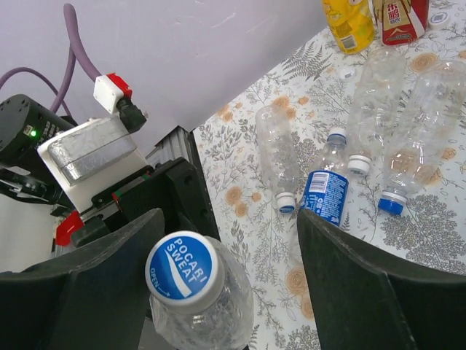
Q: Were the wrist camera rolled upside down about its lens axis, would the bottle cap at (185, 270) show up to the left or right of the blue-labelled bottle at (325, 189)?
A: Right.
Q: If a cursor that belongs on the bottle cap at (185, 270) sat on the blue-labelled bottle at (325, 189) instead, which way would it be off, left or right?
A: Right.
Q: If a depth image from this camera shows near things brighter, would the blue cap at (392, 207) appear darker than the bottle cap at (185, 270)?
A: Yes.
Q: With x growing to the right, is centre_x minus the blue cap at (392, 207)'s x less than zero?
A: Yes.
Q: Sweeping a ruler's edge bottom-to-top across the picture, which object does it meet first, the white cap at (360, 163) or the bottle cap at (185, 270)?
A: The bottle cap.
